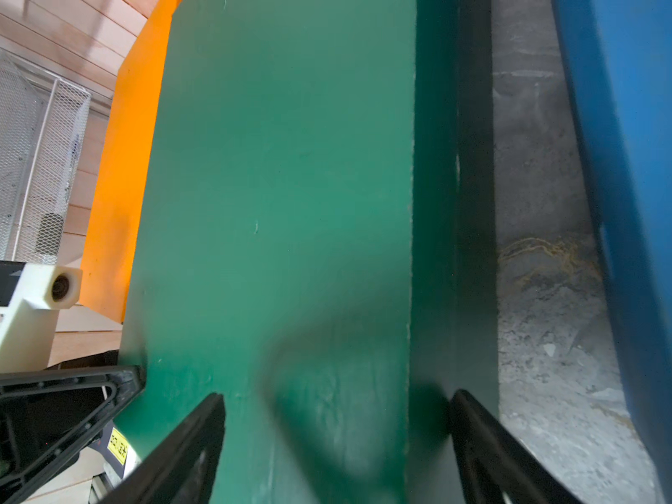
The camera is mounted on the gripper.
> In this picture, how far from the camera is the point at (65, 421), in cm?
I'd say 16.6 centimetres.
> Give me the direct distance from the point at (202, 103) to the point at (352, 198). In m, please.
Estimated: 0.146 metres.
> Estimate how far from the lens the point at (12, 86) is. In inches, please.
Estimated at 18.3 inches.
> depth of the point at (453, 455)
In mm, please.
Looks like 90 millimetres.
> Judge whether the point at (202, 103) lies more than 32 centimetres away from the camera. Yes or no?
no
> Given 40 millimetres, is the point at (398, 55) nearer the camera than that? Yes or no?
no
